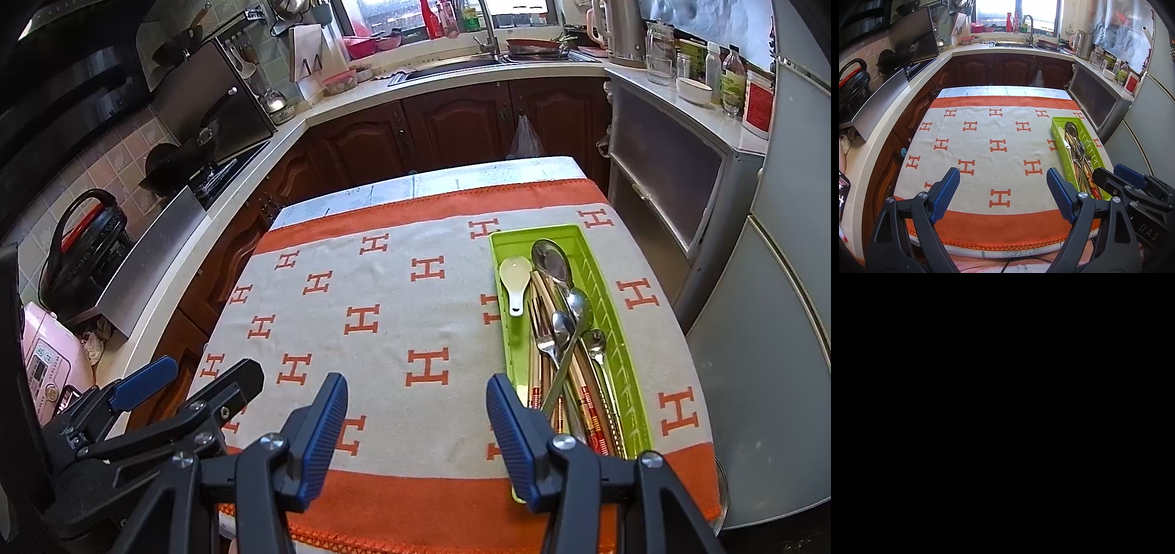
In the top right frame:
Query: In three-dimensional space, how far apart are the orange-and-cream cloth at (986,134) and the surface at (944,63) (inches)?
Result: 27.9 inches
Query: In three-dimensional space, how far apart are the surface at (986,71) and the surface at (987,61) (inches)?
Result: 3.6 inches
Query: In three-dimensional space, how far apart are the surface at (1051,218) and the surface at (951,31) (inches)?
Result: 52.0 inches
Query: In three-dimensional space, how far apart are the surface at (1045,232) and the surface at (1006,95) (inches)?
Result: 20.2 inches
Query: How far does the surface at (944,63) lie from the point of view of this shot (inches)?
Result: 29.8 inches
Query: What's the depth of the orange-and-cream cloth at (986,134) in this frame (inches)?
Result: 15.6 inches
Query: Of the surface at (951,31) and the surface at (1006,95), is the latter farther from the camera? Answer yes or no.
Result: no
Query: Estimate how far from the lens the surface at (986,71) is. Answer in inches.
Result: 39.5 inches
